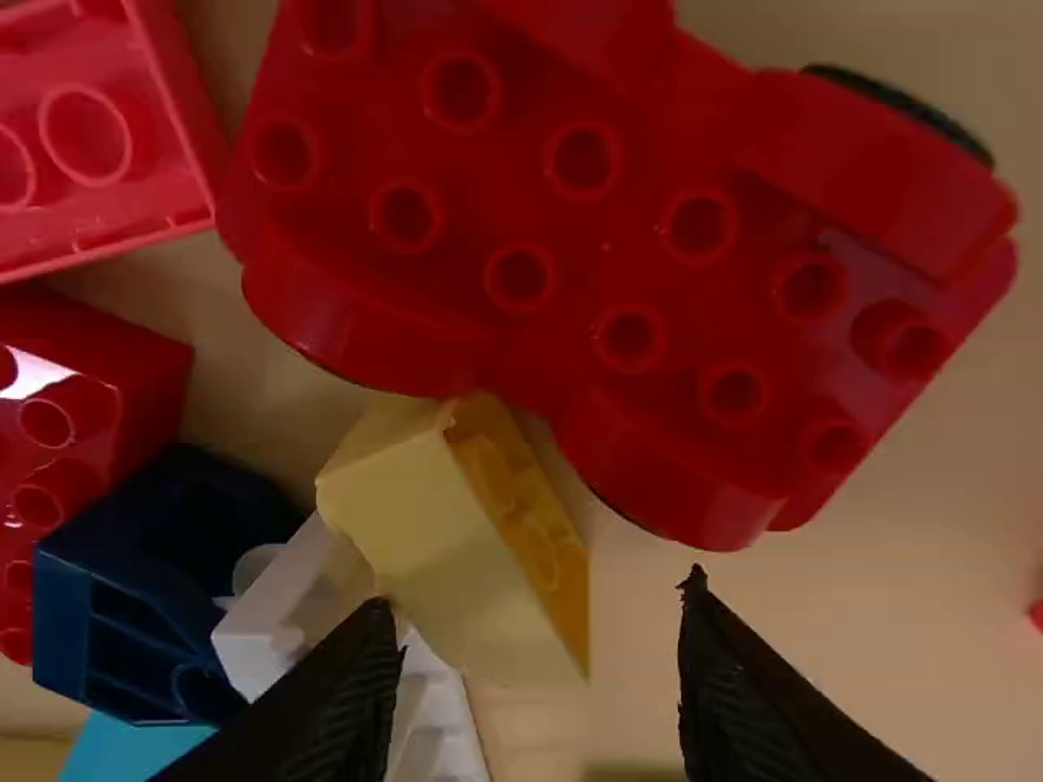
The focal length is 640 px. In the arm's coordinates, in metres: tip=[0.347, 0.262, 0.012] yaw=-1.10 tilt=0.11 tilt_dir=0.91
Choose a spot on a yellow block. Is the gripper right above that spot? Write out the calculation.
Yellow block: pixel (435, 487)
Where the gripper would land: (538, 627)
Error right in the picture ~ -0.014 m
Error up in the picture ~ 0.024 m
Picture right, in the arm's axes = (cos(yaw), sin(yaw)) = (cos(-1.10), sin(-1.10)) = (0.454, -0.891)
Picture up, in the arm's axes = (-sin(yaw), cos(yaw)) = (0.891, 0.454)
Move = error right * picture right + error up * picture up = -0.014 * (0.454, -0.891) + 0.024 * (0.891, 0.454) = (0.015, 0.023) m
New position = tip + move = (0.347, 0.262) + (0.015, 0.023) = (0.362, 0.285) m
Distance to move = sqrt(0.015**2 + 0.023**2) = 0.027 m
Lined up (within 0.02 m)? 0.027 >= 0.02, so no
